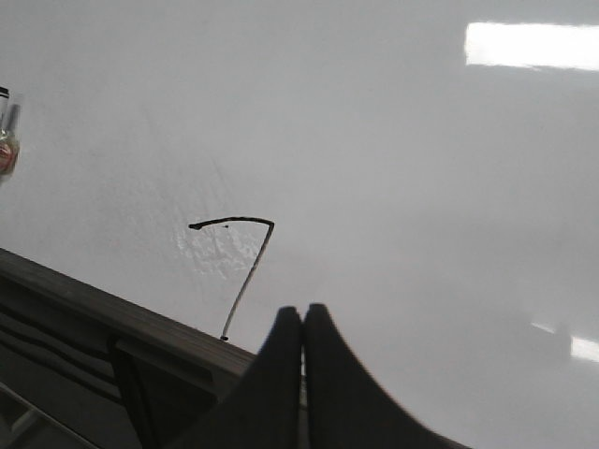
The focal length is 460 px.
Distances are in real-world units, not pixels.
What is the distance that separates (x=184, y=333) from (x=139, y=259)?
7.6 centimetres

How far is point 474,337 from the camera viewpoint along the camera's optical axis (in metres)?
0.276

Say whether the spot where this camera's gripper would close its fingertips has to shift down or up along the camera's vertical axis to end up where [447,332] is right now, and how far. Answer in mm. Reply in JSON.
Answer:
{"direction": "down", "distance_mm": 40}

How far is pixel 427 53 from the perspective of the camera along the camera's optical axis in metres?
0.309

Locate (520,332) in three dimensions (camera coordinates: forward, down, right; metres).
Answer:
(0.267, 0.068, 0.126)

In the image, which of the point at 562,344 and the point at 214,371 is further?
the point at 214,371

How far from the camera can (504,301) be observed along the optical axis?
0.894 feet

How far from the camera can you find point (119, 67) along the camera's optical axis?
42.0 cm

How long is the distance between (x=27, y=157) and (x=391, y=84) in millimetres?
357

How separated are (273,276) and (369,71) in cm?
16.2

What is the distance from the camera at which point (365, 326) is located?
0.304 meters

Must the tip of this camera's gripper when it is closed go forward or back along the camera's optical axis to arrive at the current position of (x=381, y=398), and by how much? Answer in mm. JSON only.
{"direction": "back", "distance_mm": 44}

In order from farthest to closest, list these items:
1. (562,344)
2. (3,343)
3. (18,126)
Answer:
(3,343) > (18,126) > (562,344)

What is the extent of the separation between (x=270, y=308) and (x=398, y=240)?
0.106 m

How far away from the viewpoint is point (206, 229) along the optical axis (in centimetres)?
36.5

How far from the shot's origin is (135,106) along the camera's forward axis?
1.334ft

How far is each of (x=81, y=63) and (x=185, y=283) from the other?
24.2 cm

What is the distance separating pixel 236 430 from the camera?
65mm

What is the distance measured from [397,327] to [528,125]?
0.148m

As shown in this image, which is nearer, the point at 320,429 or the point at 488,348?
the point at 320,429

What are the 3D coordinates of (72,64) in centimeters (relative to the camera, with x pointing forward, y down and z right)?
(44.4, -14.5, -22.1)

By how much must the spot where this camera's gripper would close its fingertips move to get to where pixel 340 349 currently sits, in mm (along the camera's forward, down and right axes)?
(-28, -6, 7)

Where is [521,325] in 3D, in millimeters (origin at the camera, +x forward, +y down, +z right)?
(267, 64, 126)

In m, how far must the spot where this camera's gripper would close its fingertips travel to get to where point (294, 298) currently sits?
0.212

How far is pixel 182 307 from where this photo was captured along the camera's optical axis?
36.3cm

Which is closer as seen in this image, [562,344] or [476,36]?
[562,344]

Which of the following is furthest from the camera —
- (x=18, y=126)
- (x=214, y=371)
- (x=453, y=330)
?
(x=18, y=126)
